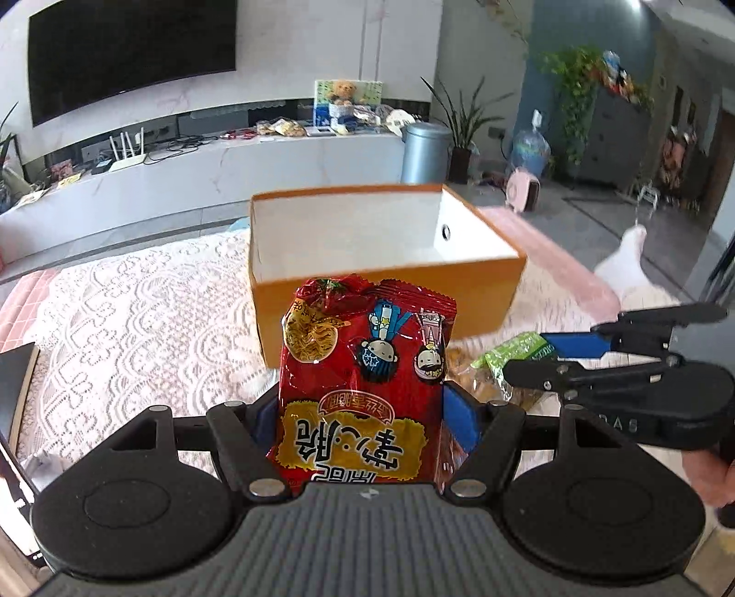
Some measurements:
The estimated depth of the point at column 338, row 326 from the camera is 5.5 in.
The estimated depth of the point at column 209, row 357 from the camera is 14.4 in.
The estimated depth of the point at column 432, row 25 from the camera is 59.9 in.
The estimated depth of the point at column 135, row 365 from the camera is 13.4 in.
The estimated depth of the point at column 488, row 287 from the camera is 14.4 in.
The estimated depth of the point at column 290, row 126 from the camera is 62.7 in.
